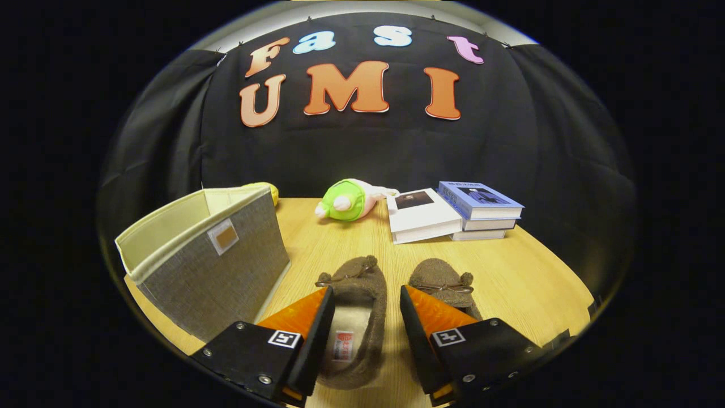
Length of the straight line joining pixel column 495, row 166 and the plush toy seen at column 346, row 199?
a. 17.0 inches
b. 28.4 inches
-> b. 28.4 inches
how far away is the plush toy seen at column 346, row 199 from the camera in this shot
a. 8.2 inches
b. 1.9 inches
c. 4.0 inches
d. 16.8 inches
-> d. 16.8 inches
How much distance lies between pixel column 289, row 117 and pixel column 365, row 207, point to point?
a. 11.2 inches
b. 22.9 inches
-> b. 22.9 inches
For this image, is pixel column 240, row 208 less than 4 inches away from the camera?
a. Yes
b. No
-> b. No
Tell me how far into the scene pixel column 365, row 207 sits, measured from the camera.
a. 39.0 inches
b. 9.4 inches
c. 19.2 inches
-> c. 19.2 inches
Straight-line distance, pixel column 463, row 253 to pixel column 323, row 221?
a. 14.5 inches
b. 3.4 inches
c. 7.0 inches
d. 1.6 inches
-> a. 14.5 inches
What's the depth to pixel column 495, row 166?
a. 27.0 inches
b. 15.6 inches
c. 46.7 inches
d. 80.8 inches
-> a. 27.0 inches
